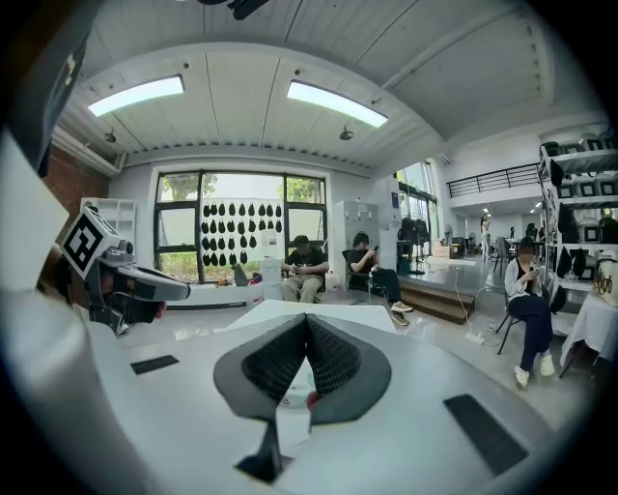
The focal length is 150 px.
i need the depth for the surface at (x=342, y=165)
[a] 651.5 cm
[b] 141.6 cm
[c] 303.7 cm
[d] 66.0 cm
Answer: [c]
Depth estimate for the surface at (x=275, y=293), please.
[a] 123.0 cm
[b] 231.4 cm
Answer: [b]
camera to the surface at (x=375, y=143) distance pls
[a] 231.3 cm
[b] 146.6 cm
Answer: [a]
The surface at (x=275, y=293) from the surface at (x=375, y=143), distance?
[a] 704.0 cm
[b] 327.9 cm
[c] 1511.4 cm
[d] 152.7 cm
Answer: [b]
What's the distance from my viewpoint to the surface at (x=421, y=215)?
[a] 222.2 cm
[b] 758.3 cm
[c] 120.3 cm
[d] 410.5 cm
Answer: [d]
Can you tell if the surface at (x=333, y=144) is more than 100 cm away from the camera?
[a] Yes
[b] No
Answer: [a]
